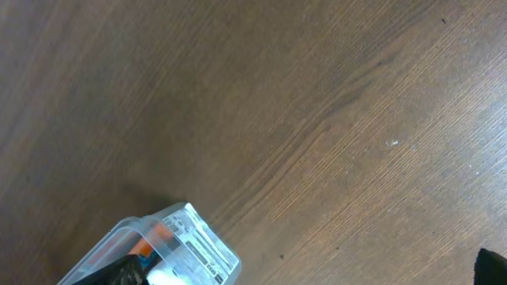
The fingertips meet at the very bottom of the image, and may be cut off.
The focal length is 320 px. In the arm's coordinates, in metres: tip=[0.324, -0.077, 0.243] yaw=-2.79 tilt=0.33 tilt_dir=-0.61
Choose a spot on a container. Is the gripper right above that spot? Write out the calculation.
Container: pixel (180, 237)
Spot straight below the gripper: (343, 151)
Gap right in the picture ≈ -0.165 m
Gap up in the picture ≈ -0.090 m
Picture right, in the arm's axes = (cos(yaw), sin(yaw)) = (cos(-2.79), sin(-2.79)) = (-0.939, -0.344)
Picture up, in the arm's axes = (-sin(yaw), cos(yaw)) = (0.344, -0.939)
Move = gap right · picture right + gap up · picture up = -0.165 · (-0.939, -0.344) + (-0.090) · (0.344, -0.939) = (0.124, 0.141) m
Target = tip + move = (0.324, -0.077) + (0.124, 0.141) = (0.448, 0.064) m
Distance to move = √(0.124² + 0.141²) = 0.188 m
Lined up (within 0.02 m)? 0.188 ≥ 0.02, so no
